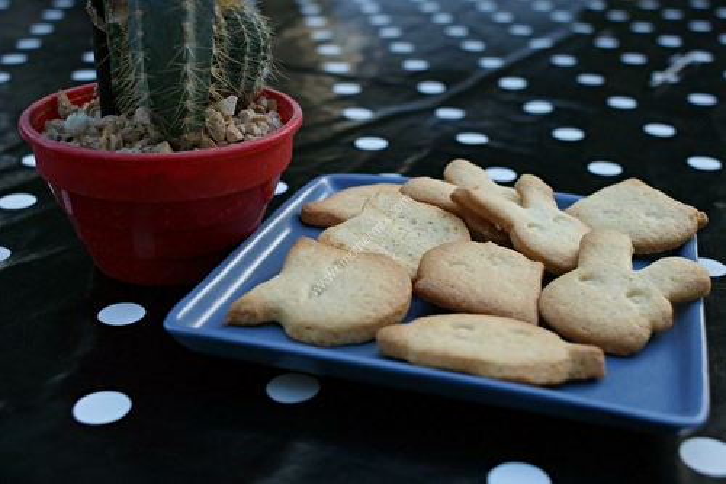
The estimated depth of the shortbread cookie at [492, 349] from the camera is 0.385 m.
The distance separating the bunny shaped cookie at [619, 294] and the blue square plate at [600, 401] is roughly 0.063 m.
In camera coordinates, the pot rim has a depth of 0.433 m.
